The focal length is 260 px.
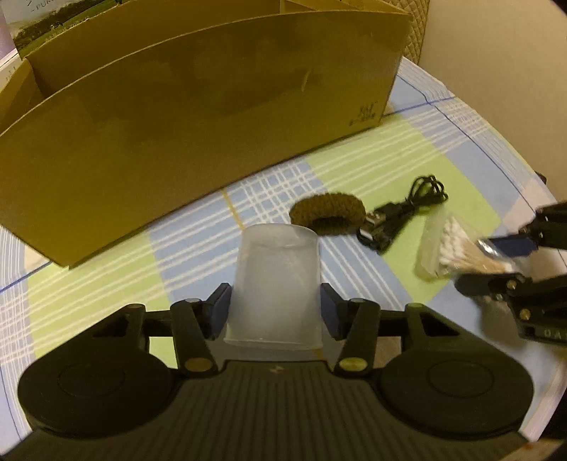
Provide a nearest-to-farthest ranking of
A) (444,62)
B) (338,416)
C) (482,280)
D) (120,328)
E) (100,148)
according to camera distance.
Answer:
(338,416) → (120,328) → (100,148) → (482,280) → (444,62)

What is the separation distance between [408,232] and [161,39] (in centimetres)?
33.6

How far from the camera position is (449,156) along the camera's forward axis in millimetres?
236

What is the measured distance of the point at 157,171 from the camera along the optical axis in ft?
0.505

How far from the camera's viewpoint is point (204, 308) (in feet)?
0.339

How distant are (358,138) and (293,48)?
0.448ft

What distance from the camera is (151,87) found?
10.6 centimetres

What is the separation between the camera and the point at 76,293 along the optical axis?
161 mm

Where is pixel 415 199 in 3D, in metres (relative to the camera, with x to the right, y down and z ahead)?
(0.109, -0.020, 0.188)

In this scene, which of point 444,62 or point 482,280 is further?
point 444,62

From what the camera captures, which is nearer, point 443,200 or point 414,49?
point 443,200

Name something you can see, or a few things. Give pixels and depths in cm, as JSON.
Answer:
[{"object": "brown hair scrunchie", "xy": [328, 212], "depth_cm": 16.6}, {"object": "frosted plastic cup", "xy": [275, 284], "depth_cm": 13.6}, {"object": "checked tablecloth", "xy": [408, 166], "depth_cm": 22.6}]

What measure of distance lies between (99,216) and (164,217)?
0.055 metres

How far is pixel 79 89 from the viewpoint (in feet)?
0.272

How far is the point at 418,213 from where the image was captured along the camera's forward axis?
19.9 centimetres

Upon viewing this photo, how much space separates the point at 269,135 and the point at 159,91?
0.300 feet

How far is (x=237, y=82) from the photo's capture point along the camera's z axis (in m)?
0.133

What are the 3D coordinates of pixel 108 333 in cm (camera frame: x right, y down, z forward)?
(-5.7, 3.7, 7.1)
